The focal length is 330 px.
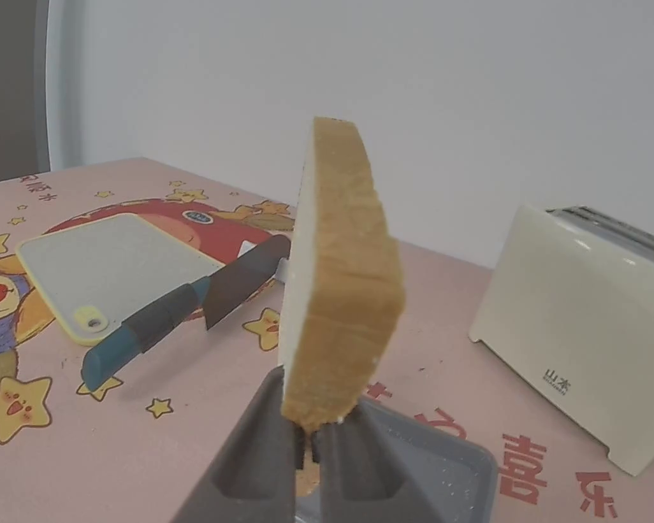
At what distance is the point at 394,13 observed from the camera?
410mm

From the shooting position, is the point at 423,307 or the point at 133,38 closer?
the point at 423,307

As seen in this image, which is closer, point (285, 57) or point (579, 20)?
point (579, 20)

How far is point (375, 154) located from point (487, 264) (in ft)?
0.815

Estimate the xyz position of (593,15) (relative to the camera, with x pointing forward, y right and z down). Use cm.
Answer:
(29.2, 36.7, -30.7)

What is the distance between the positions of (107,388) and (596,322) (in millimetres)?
377

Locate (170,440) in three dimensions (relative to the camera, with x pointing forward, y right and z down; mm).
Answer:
(203, -103, 126)

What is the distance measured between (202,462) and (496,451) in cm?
20.8

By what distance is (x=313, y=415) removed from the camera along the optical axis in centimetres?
7.0

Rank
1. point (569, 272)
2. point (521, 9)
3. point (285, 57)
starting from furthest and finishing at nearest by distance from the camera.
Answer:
point (285, 57) → point (521, 9) → point (569, 272)

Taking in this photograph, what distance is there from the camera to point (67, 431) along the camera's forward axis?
182mm

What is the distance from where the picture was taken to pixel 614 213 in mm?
376

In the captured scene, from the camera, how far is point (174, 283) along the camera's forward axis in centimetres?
35.0

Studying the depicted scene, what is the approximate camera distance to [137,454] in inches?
7.35

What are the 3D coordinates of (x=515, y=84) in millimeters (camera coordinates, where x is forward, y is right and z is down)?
(380, 267, -234)

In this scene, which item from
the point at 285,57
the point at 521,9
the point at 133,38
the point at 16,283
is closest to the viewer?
the point at 16,283

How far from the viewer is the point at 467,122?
430 mm

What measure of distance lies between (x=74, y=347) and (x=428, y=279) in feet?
1.348

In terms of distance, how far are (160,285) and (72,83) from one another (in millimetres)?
1119

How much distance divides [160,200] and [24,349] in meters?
0.390

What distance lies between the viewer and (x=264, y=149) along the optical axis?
23.97 inches

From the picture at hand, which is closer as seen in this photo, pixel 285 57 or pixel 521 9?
pixel 521 9

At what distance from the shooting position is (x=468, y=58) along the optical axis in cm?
39.4
